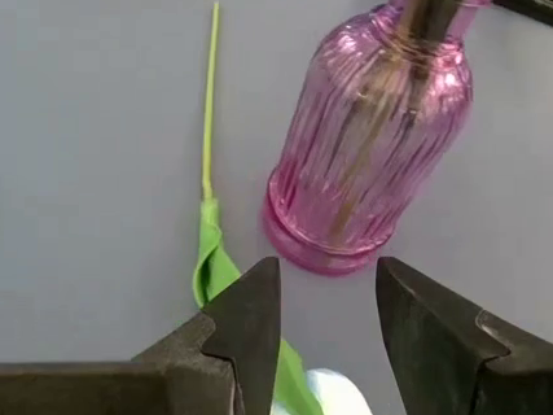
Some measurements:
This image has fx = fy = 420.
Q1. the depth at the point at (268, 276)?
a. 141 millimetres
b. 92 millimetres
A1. b

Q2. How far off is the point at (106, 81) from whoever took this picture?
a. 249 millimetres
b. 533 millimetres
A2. a

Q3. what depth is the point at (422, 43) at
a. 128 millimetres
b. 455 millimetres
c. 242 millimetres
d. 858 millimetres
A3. a

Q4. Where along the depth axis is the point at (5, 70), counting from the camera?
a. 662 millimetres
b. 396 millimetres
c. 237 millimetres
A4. c

